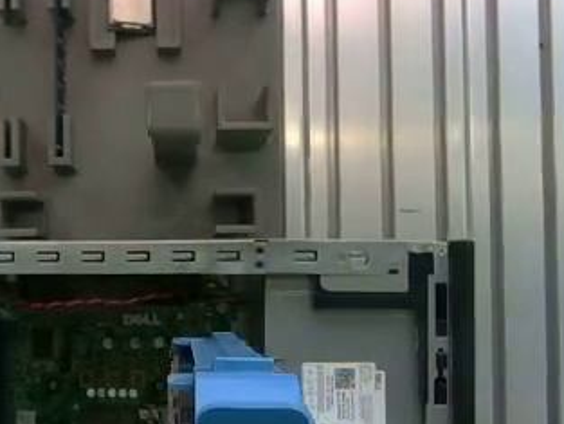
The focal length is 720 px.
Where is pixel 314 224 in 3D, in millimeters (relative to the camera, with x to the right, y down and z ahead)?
(22, 10, 535)

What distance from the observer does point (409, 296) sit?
369 millimetres

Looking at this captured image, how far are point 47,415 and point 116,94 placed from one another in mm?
234

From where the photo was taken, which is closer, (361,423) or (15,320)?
(361,423)

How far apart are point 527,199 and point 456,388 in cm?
23.8

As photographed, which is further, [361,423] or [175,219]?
[175,219]

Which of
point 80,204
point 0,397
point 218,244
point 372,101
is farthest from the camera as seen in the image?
point 372,101

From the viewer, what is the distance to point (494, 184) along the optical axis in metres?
0.56

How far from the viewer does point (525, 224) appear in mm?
556

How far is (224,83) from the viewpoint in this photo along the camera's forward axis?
527mm

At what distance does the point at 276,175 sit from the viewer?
0.53m

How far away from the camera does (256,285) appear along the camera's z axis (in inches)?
15.99

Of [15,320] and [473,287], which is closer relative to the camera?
[473,287]

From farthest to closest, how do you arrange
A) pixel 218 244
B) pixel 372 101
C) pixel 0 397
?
pixel 372 101
pixel 0 397
pixel 218 244

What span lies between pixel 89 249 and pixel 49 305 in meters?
0.04

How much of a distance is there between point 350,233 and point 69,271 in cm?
25.2

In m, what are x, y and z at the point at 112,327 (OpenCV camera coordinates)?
(-0.119, 0.081, 0.488)

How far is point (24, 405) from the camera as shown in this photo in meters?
0.47

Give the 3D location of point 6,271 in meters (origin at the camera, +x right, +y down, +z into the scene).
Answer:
(-0.134, 0.029, 0.333)

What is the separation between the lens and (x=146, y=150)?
0.51m

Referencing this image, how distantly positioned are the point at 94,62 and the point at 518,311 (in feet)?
1.18

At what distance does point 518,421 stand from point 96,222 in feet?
1.12

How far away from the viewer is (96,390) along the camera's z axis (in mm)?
480
